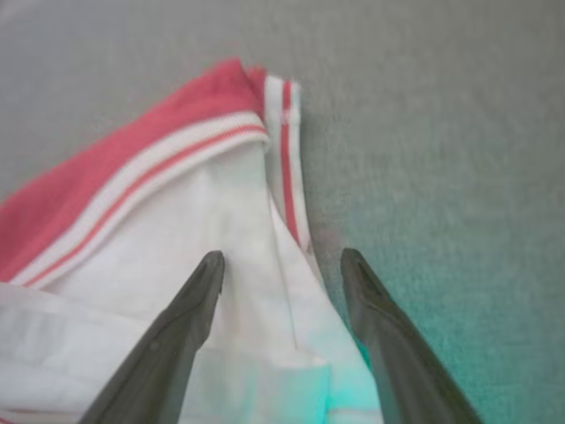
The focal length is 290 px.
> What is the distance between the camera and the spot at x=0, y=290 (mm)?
That's 101 millimetres.
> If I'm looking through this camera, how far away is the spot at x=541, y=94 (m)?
About 0.114 metres.
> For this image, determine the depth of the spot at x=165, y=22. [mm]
Close to 184 millimetres.
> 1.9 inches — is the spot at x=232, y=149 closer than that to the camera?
no
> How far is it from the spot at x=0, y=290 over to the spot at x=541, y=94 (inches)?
Around 8.6 inches, point to point.
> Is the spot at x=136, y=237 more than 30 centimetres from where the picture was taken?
no
